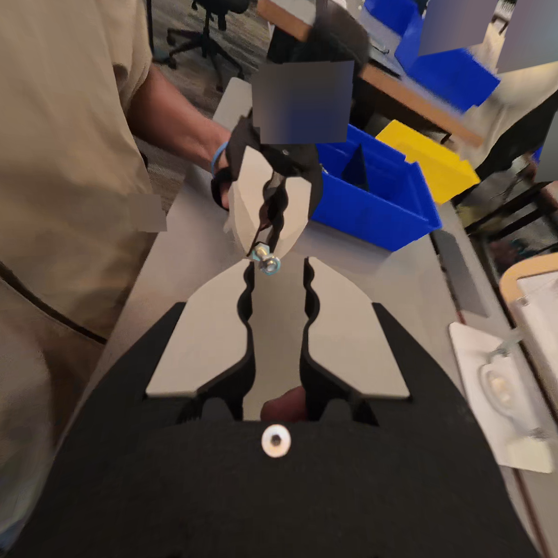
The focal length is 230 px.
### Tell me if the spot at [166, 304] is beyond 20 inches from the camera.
No.

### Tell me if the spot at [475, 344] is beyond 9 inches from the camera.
Yes.

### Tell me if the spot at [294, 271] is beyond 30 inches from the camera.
No.

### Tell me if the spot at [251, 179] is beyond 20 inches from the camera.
No.

